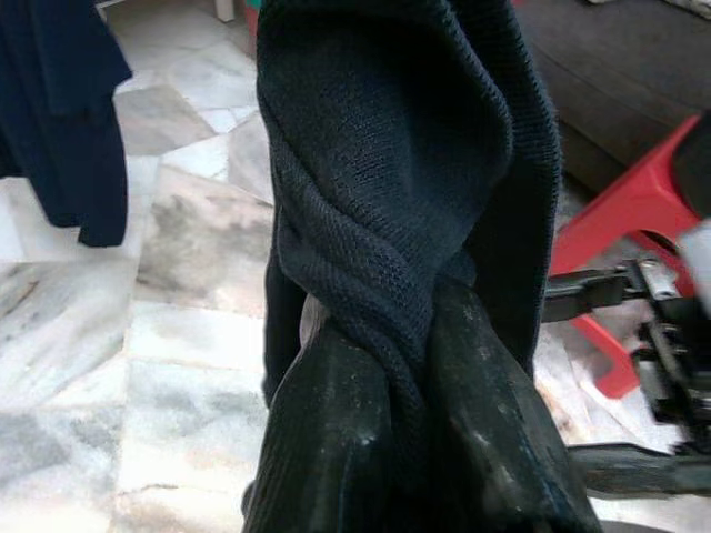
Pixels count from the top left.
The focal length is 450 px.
camera depth of the spot at pixel (471, 171): 8 cm
depth diff the spot at pixel (180, 131) - the spot at pixel (524, 292): 102 cm
the spot at pixel (217, 163) z distance from camera: 109 cm
farther one between the spot at pixel (311, 348) and the spot at pixel (89, 505): the spot at pixel (89, 505)
camera range to the spot at pixel (149, 176): 104 cm
